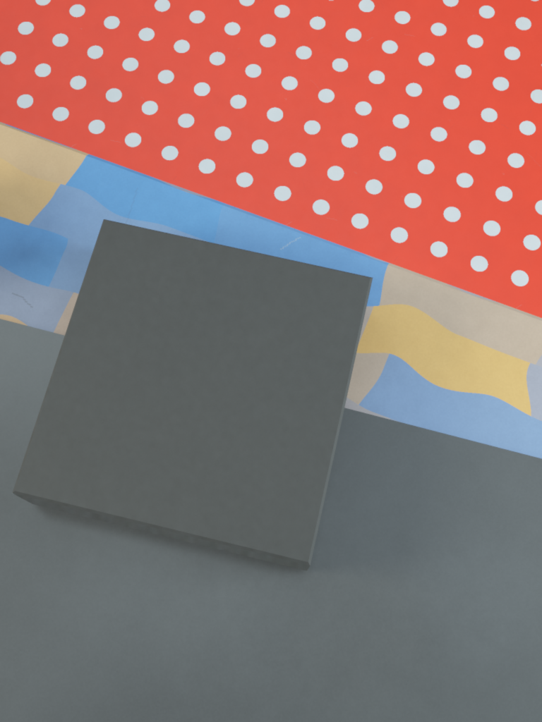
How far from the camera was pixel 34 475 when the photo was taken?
25.0cm

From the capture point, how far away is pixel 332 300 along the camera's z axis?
0.267 metres

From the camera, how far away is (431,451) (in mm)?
277

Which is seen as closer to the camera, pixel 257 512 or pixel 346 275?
pixel 257 512

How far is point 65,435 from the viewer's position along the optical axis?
0.832 feet

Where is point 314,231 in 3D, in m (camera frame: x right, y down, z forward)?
(0.060, -0.179, 1.153)

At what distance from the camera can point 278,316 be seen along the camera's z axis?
10.46 inches

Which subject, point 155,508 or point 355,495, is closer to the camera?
point 155,508

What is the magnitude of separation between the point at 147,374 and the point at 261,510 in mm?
55

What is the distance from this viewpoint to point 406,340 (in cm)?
29.0

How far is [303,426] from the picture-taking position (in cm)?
25.5

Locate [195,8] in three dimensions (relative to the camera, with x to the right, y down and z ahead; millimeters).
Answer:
(-115, -537, 1268)

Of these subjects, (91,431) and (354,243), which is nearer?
(91,431)

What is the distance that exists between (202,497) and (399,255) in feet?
3.064

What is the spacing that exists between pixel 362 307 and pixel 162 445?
0.251ft

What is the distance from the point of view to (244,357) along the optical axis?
0.858 feet

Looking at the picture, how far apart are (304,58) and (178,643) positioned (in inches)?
44.22
